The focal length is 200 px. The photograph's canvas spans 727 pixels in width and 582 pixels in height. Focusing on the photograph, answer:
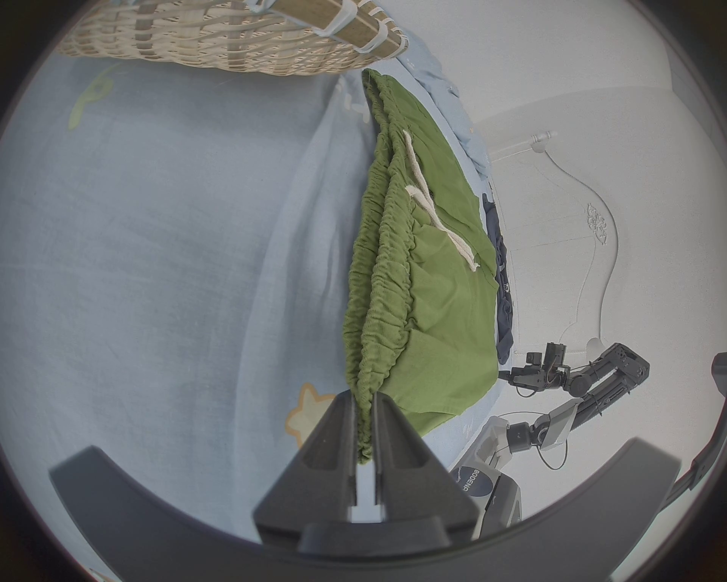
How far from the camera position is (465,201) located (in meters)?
0.238

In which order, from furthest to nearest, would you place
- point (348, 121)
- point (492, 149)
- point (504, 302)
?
point (492, 149), point (504, 302), point (348, 121)

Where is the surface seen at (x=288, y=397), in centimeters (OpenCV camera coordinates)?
(-3.5, 5.0, 8.3)

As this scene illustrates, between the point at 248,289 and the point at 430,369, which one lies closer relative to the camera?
the point at 248,289

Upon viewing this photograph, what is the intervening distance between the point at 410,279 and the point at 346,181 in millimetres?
82

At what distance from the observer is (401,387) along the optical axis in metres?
0.102

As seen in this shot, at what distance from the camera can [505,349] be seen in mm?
485

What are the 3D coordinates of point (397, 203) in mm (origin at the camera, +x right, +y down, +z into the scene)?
(22, -56, 117)

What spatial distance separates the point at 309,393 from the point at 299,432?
0.021 metres

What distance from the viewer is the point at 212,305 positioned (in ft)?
0.215

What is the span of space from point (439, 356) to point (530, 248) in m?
1.117

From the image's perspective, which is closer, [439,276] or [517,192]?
[439,276]

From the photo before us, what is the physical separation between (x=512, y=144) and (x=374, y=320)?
1654mm

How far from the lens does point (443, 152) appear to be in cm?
19.3

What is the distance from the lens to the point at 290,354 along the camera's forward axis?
87 mm

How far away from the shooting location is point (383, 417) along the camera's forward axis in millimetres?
69

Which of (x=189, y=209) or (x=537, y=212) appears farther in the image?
(x=537, y=212)

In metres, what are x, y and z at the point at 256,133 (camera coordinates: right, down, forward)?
(-0.058, -0.086, 0.081)

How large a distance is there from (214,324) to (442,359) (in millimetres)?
125

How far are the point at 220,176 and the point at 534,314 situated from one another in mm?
1142

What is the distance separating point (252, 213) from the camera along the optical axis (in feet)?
0.264

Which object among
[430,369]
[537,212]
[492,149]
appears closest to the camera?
[430,369]

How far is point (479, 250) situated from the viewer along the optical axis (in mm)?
291
